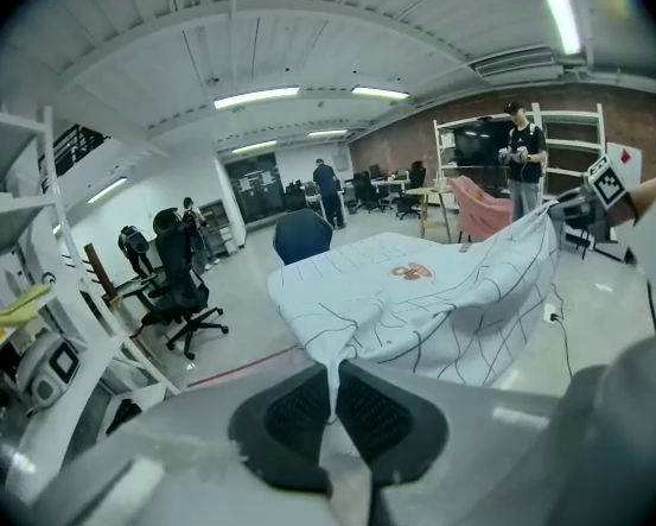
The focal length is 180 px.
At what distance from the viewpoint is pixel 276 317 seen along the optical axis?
4.856 feet

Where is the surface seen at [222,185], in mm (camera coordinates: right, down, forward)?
(-2319, -1710, 3427)

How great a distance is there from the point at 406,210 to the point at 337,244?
1956mm

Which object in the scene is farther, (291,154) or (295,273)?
(291,154)

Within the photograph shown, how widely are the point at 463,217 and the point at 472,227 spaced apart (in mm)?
135

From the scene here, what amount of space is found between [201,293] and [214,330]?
1.427ft

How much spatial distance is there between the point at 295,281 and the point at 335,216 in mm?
3280

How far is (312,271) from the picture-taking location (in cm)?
63.8

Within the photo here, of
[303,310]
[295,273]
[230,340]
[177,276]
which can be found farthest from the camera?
[230,340]

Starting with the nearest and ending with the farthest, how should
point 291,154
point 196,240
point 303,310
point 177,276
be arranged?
point 303,310 → point 177,276 → point 196,240 → point 291,154

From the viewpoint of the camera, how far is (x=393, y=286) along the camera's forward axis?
46.1cm

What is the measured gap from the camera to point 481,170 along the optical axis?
7.985 ft

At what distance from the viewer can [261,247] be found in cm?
353.6

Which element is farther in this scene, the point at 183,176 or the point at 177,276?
the point at 183,176

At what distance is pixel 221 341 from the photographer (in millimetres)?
1287

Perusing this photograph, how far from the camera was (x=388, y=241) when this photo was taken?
0.743 metres

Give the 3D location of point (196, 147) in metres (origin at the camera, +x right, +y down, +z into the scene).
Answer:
(-2.854, -2.522, 2.971)

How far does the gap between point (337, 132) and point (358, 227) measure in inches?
126.76

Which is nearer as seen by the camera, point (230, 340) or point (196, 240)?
point (230, 340)

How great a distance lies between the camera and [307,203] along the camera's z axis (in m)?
3.662

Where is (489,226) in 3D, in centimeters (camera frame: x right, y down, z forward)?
(151.3, -35.3, 132.3)

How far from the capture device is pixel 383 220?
378.1 centimetres

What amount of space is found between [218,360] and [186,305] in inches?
18.35
